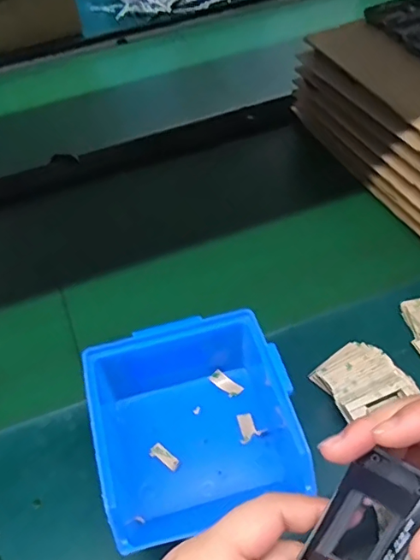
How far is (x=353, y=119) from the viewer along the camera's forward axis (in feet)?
1.807

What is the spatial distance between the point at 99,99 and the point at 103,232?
0.839 ft

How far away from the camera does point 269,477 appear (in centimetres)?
32.9

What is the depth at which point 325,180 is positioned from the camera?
67.9 centimetres

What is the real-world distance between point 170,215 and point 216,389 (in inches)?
13.28

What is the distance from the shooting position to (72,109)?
0.800m

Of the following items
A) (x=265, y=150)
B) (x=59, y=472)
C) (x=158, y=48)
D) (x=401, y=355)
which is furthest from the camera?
(x=158, y=48)

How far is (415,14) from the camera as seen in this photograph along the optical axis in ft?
2.072

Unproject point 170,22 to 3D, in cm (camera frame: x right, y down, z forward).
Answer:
(-6.3, -40.9, 89.4)

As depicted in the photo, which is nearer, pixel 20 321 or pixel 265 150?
pixel 20 321

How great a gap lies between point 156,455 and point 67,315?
0.171m

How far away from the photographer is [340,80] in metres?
0.568

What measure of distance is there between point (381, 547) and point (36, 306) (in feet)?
1.187

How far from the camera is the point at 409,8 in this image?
642mm

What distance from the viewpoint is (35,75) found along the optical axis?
84.4 cm

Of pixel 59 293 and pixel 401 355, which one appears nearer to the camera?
pixel 401 355

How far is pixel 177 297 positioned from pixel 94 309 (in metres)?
0.078

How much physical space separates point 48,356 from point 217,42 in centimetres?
63.3

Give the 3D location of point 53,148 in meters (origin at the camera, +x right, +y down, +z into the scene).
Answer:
(-0.238, -0.195, 0.818)

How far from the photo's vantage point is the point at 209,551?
0.638 ft

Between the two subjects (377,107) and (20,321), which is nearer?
(20,321)

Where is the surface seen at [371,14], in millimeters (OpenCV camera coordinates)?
(185, -298, 630)

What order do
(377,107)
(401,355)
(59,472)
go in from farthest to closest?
(377,107), (401,355), (59,472)
